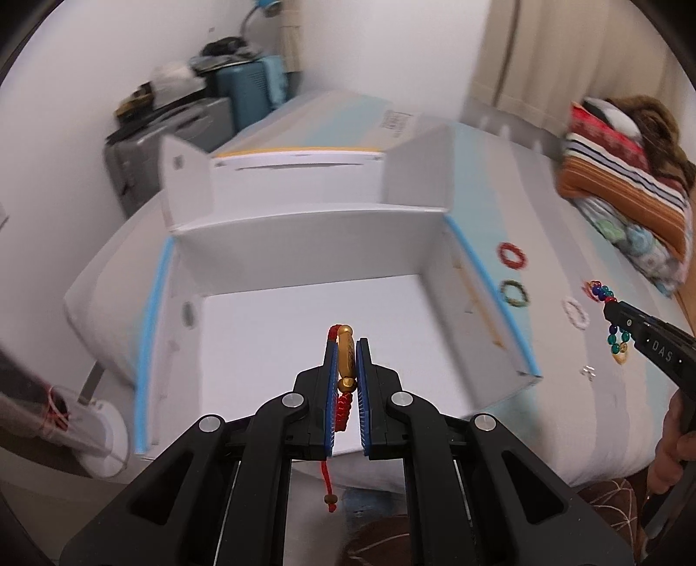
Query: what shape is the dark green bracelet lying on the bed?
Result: a round ring
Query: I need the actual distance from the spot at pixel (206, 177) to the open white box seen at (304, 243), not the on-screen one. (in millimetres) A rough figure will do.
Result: about 254 mm
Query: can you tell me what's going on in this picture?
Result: a big open box sits on a striped bed, with a few bracelets lying next to it. a black gripper in front is holding a beaded piece with a gold-coloured part over the box, and another gripper on the right has a colourful beaded bracelet. there are suitcases in the back and a pile of bedding or cushions on the right.
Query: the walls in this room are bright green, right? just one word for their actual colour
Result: white
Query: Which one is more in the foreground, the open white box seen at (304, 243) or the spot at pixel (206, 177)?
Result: the open white box seen at (304, 243)
